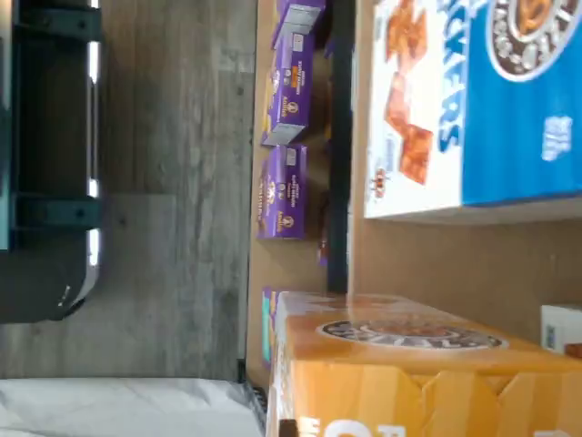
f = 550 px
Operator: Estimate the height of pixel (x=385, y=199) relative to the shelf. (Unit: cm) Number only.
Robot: 4.1
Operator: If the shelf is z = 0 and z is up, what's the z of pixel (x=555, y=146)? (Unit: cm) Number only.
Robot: 19.4
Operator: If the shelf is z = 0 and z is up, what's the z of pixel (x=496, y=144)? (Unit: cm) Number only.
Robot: 16.0
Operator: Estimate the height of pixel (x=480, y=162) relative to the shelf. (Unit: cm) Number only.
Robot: 14.9
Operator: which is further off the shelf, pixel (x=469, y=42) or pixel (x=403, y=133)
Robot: pixel (x=469, y=42)
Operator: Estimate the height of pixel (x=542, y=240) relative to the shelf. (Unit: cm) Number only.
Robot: 0.0
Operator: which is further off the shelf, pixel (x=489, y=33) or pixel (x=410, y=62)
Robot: pixel (x=489, y=33)
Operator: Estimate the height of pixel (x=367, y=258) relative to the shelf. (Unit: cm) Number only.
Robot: 0.0
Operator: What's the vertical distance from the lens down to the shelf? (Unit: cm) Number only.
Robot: 35.0
